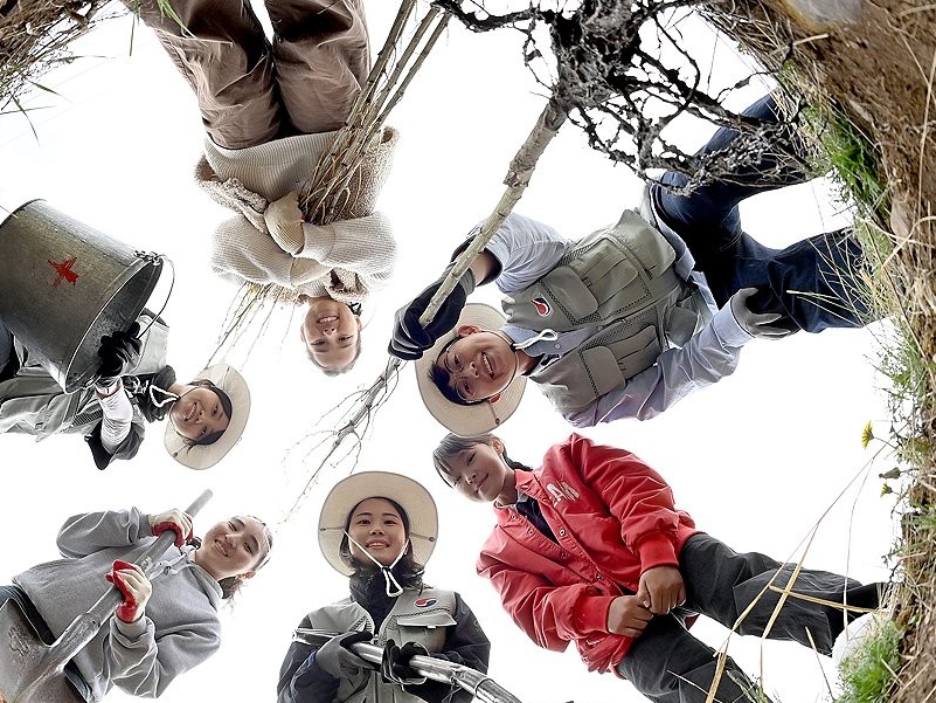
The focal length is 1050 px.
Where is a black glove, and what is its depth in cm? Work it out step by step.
Position in the image: (437, 329)
Opposite edges: (392, 353), (472, 276)
Span in the image = sqrt((472 - 392)^2 + (353 - 276)^2) = 111 px
True span ≈ 22.7 cm
Distance from the camera = focal length * true span / span in the image = 1050 * 22.7 / 111 = 214.7 cm
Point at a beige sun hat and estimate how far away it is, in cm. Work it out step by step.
Position in the image: (470, 411)
Opposite edges: (466, 435), (470, 303)
Span in the image = sqrt((470 - 466)^2 + (435 - 303)^2) = 132 px
True span ≈ 32.4 cm
Distance from the camera = focal length * true span / span in the image = 1050 * 32.4 / 132 = 257.7 cm
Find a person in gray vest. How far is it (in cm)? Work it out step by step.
Position in the image: (630, 302)
Opposite edges: (420, 369), (848, 231)
Span in the image = sqrt((848 - 420)^2 + (369 - 231)^2) = 450 px
True span ≈ 100.8 cm
Distance from the camera = focal length * true span / span in the image = 1050 * 100.8 / 450 = 235.2 cm
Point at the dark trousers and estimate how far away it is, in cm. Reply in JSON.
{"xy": [767, 615], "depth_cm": 206.3}
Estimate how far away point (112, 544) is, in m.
2.665
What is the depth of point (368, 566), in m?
2.696
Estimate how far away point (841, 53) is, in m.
1.402
